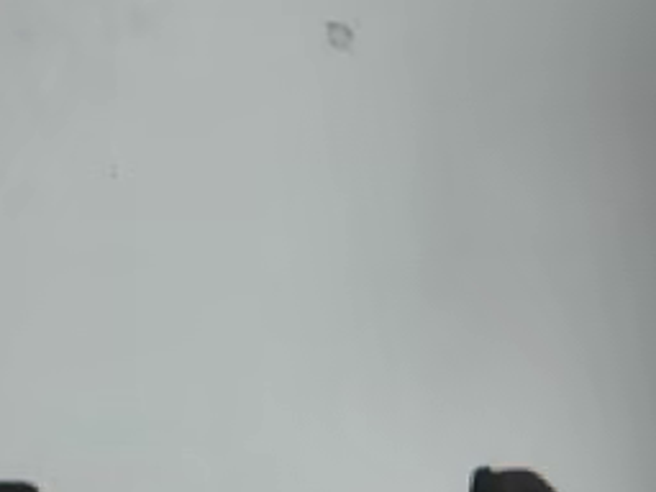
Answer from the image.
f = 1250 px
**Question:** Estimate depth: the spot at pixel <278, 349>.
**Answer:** 36.5 cm

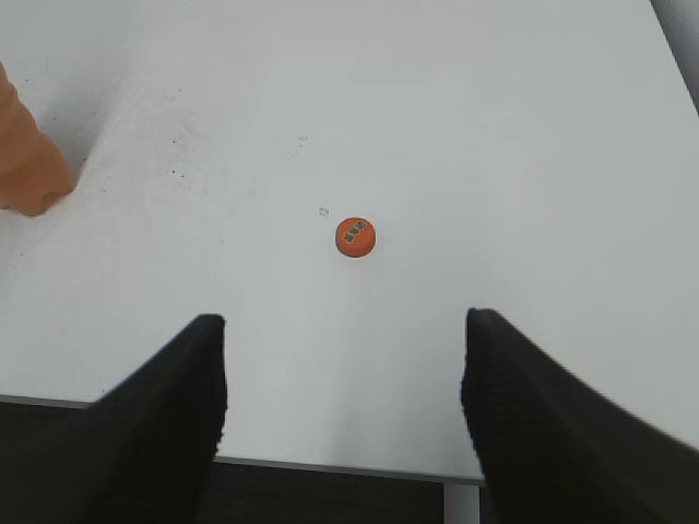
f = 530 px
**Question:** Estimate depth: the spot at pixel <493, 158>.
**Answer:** 44.3 cm

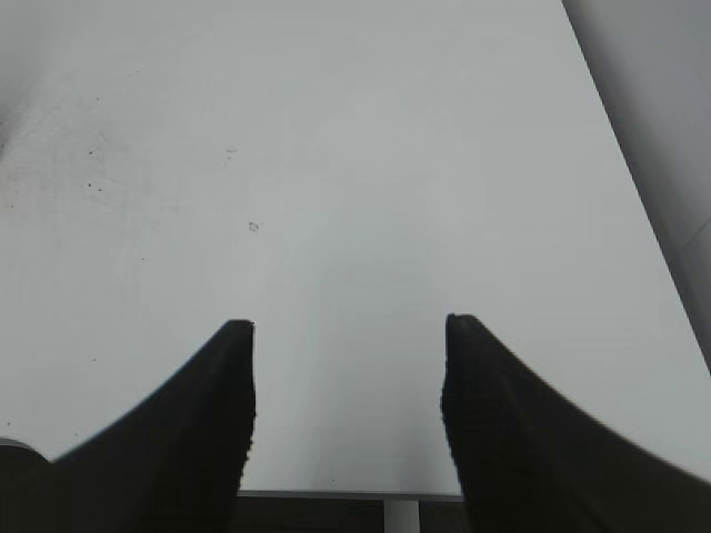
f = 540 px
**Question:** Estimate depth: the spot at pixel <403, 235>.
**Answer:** 41.4 cm

